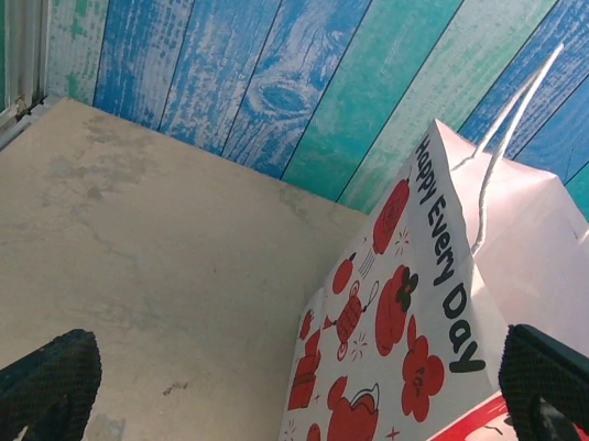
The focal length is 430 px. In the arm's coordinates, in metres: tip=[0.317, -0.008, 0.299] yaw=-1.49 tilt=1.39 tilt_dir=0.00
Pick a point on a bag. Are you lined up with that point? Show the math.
Bag: at (399, 346)
Spot straight below the gripper: below the picture
Error right in the picture ≈ 0.101 m
Error up in the picture ≈ 0.082 m
Picture right, in the arm's axes = (cos(yaw), sin(yaw)) = (cos(-1.49), sin(-1.49)) = (0.081, -0.997)
Picture up, in the arm's axes = (-sin(yaw), cos(yaw)) = (0.997, 0.081)
Move = error right * picture right + error up * picture up = 0.101 * (0.081, -0.997) + 0.082 * (0.997, 0.081) = (0.090, -0.094) m
New position = tip + move = (0.317, -0.008) + (0.090, -0.094) = (0.407, -0.102) m
Length of the move = sqrt(0.090^2 + (-0.094)^2) = 0.130 m
Lined up (within 0.02 m)? 0.130 >= 0.02, so no
